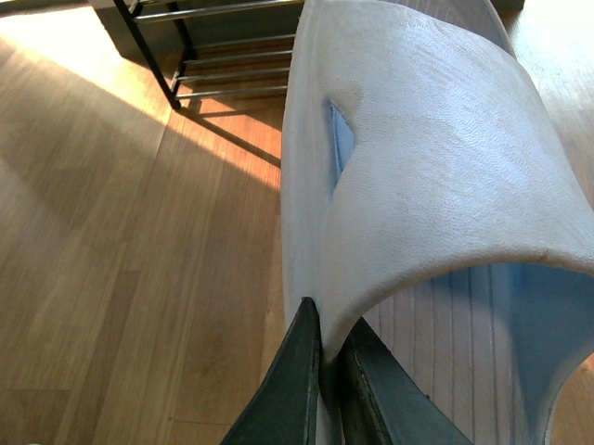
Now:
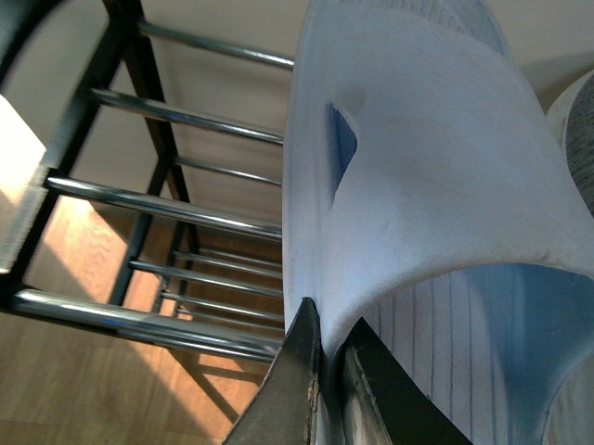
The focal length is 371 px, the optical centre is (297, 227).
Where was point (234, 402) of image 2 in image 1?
hidden
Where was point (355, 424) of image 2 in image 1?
on the gripper
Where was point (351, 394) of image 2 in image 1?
on the gripper
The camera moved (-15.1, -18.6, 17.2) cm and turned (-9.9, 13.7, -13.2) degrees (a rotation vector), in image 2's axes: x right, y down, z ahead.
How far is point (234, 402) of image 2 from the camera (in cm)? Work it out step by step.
Match in image 1: hidden, so can't triangulate
Estimated depth ≈ 64.7 cm
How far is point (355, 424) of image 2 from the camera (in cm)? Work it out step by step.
Match in image 1: it moves with the camera, so can't triangulate
Estimated depth ≈ 6.9 cm
